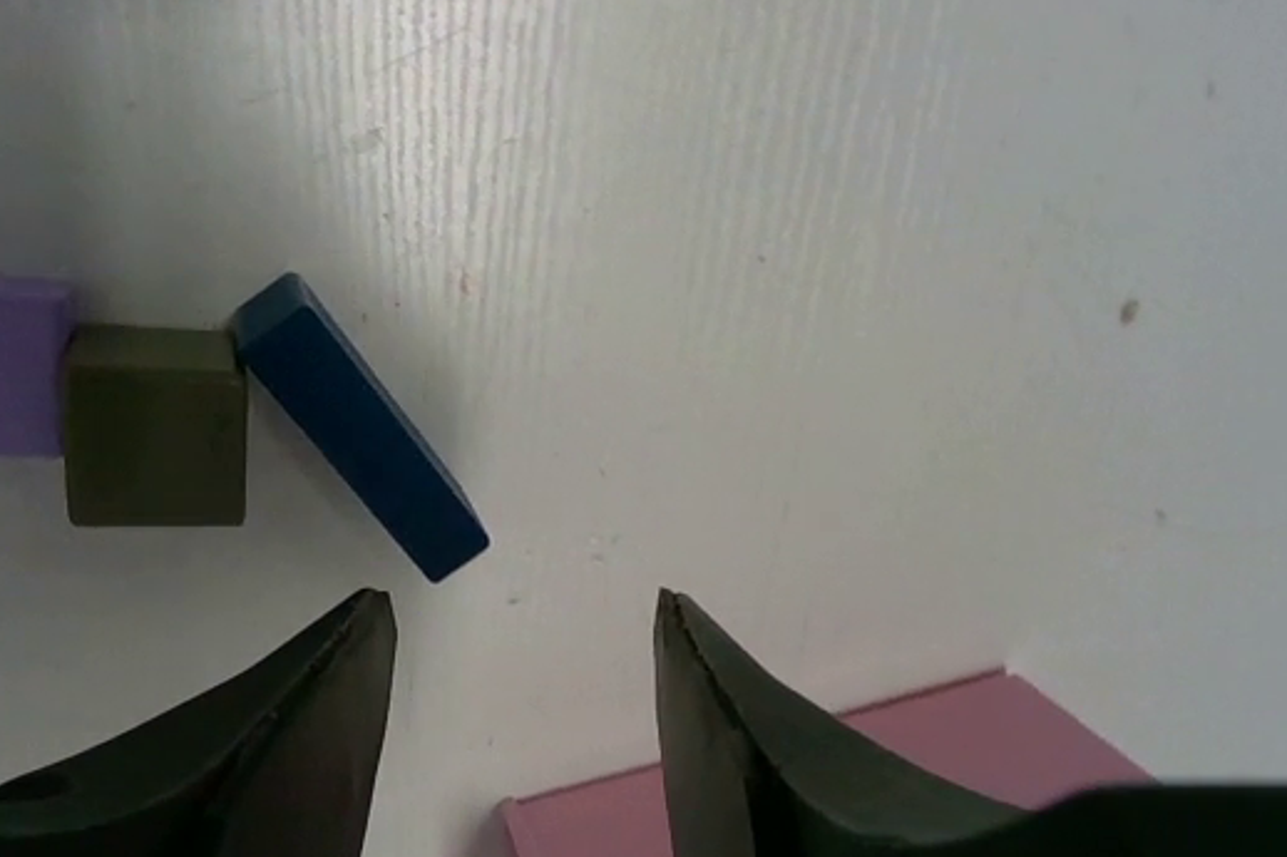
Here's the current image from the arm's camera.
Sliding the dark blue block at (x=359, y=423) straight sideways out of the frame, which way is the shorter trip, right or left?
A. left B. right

A. left

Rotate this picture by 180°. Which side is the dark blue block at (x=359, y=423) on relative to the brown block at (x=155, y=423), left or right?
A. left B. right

A. left

